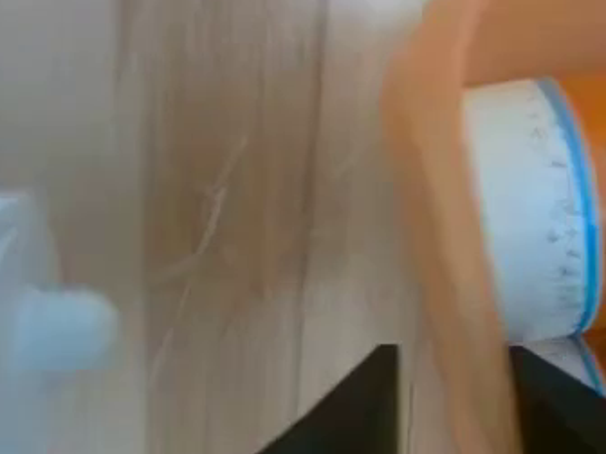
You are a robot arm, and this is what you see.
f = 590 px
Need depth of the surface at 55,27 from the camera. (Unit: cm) Approximately 12.3cm.
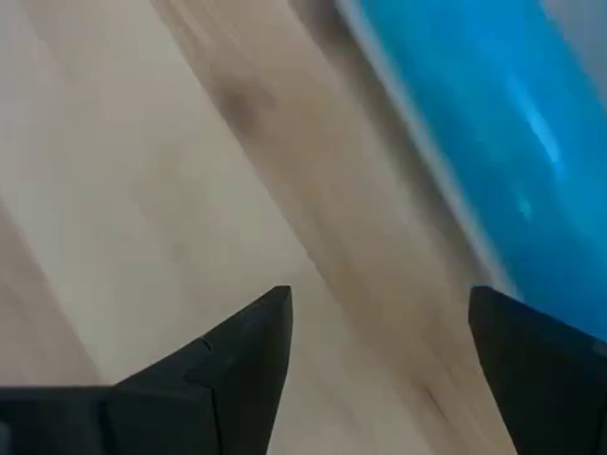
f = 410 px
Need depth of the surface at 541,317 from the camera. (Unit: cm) Approximately 7.9cm.
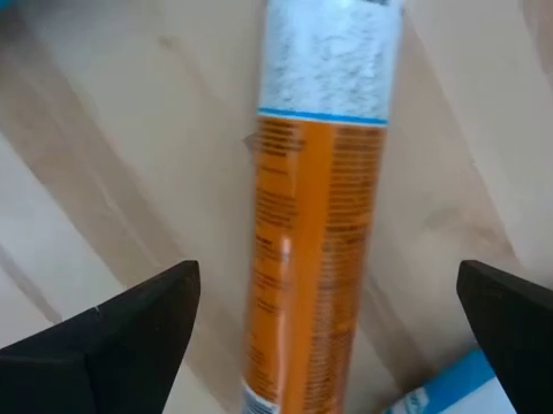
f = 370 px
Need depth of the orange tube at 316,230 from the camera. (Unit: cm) Approximately 13.2cm.
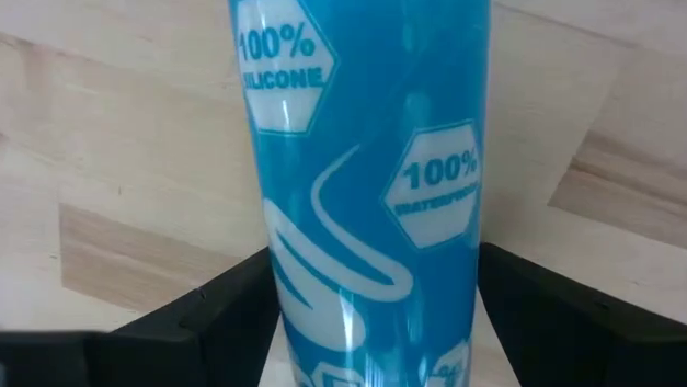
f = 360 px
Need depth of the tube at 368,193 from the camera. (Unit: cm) Approximately 6.7cm.
